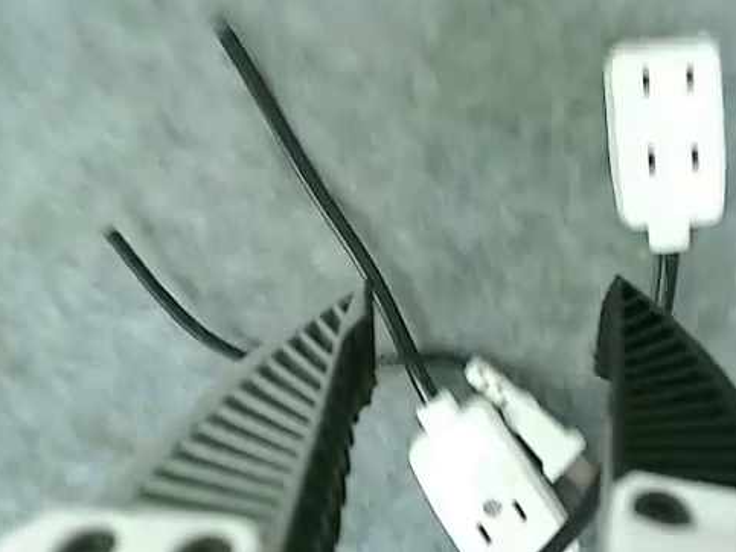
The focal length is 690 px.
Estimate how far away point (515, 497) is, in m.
0.184
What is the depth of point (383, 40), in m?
0.210
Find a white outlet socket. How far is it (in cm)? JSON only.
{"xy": [666, 141], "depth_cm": 18.7}
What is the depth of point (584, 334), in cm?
20.4
